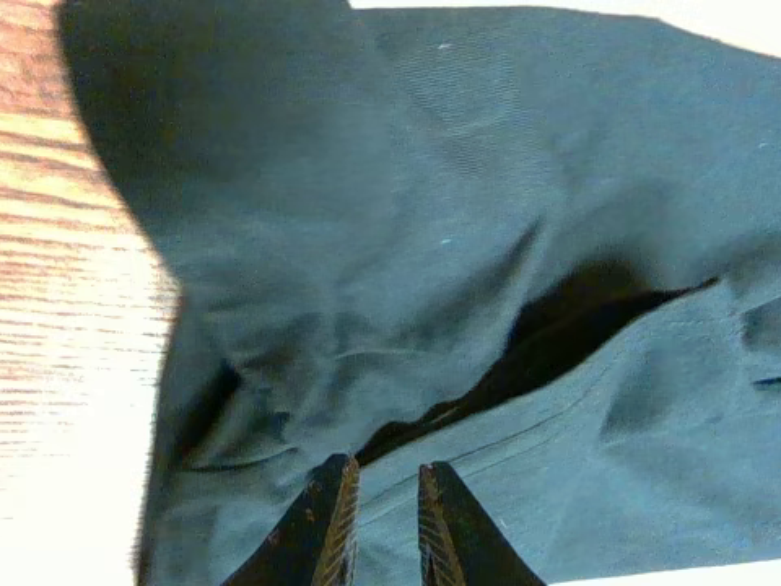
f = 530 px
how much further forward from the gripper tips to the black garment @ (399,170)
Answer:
8.8 cm
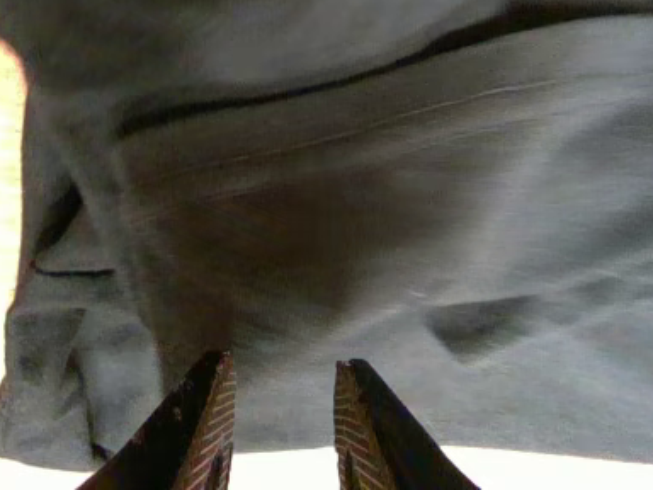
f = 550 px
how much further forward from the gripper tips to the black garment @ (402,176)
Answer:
5.9 cm
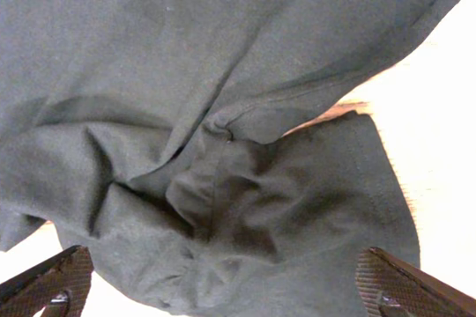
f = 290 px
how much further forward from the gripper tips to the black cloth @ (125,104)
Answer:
12.8 cm
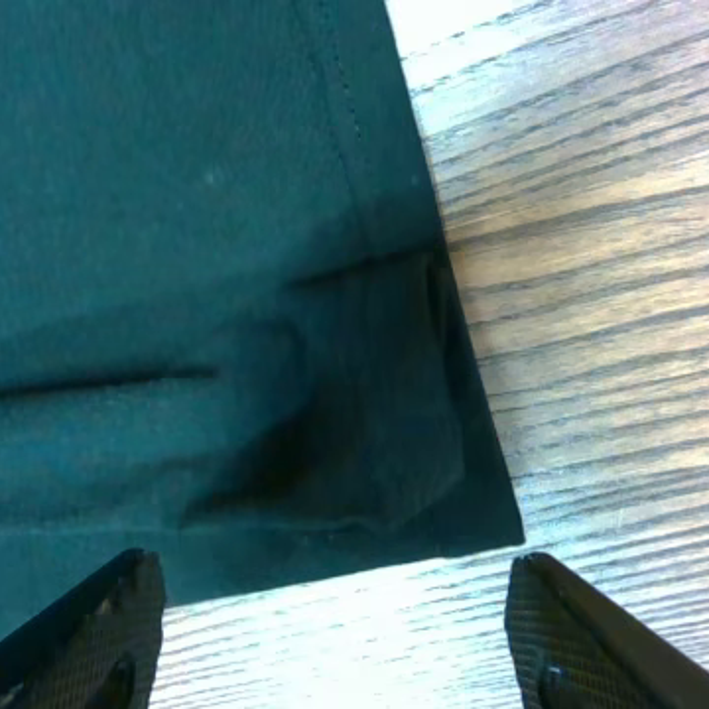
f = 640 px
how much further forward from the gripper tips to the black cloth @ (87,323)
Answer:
7.4 cm
